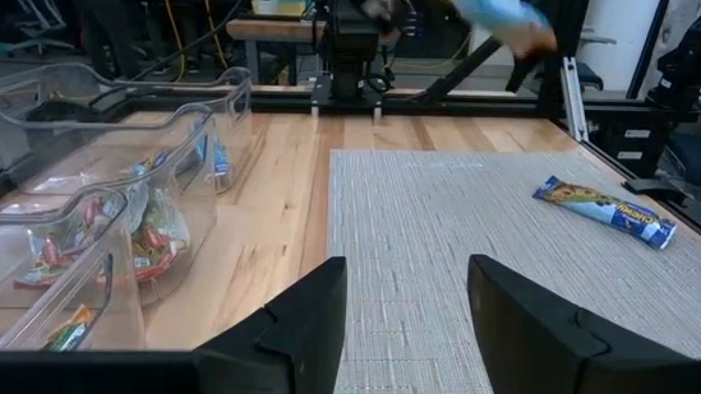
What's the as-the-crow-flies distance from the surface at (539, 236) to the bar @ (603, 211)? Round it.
Around 3in.
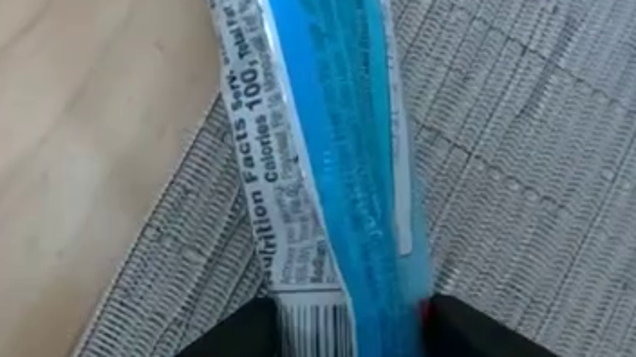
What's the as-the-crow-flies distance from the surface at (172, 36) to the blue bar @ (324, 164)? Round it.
Around 2in.
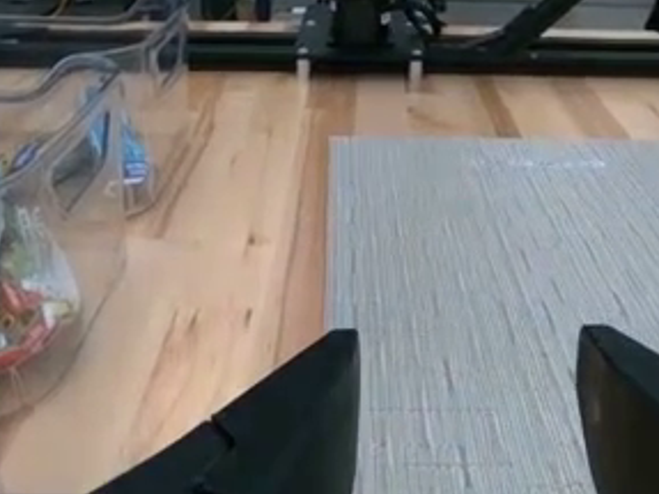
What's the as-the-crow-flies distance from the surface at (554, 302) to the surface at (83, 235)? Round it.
Around 9in.
